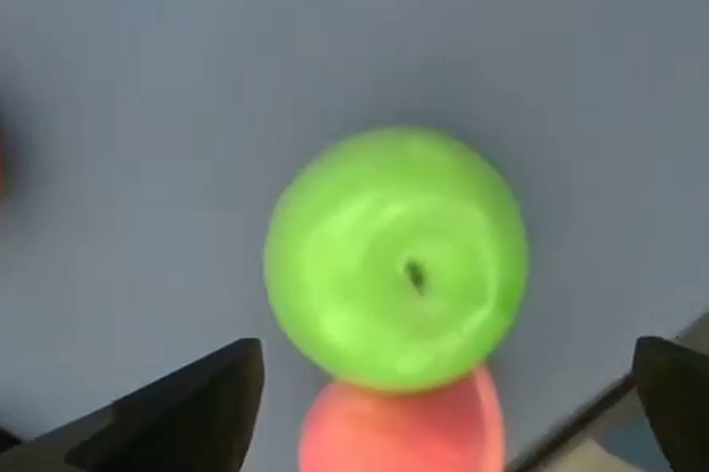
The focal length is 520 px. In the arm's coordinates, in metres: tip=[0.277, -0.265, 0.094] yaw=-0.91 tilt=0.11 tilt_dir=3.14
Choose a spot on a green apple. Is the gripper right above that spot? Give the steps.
Green apple: at (395, 255)
Where the gripper would land: (445, 296)
Error right in the image ≈ -0.013 m
Error up in the image ≈ 0.010 m
Image right, in the arm's axes = (cos(yaw), sin(yaw)) = (cos(-0.91), sin(-0.91)) = (0.614, -0.790)
Image up, in the arm's axes = (-sin(yaw), cos(yaw)) = (0.790, 0.614)
Move = error right × image right + error up × image up = -0.013 × (0.614, -0.790) + 0.010 × (0.790, 0.614) = (0.000, 0.016) m
Target = tip + move = (0.277, -0.265) + (0.000, 0.016) = (0.277, -0.249) m
Distance to move = √(0.000² + 0.016²) = 0.016 m
Lined up (within 0.02 m)? 0.016 < 0.02, so yes
